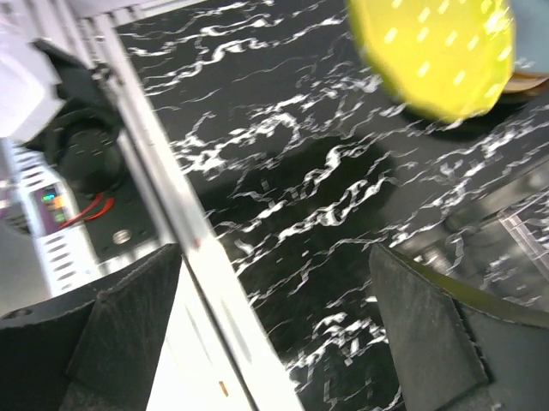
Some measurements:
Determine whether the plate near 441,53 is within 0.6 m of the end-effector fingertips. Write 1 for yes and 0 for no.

1

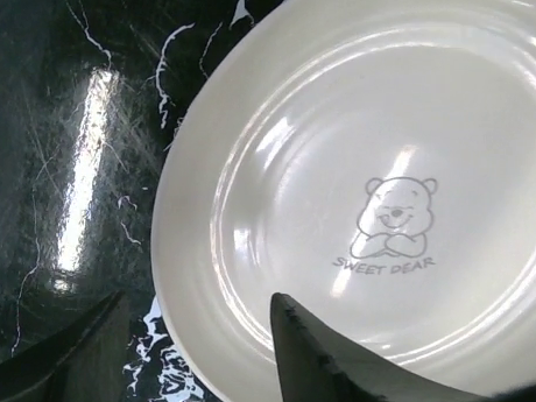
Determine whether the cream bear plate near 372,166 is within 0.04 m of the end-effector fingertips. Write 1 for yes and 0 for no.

0

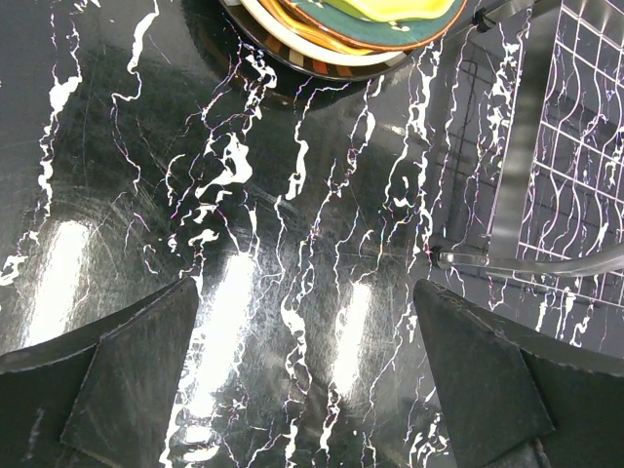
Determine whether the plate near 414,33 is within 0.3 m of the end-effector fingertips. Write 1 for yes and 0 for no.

1

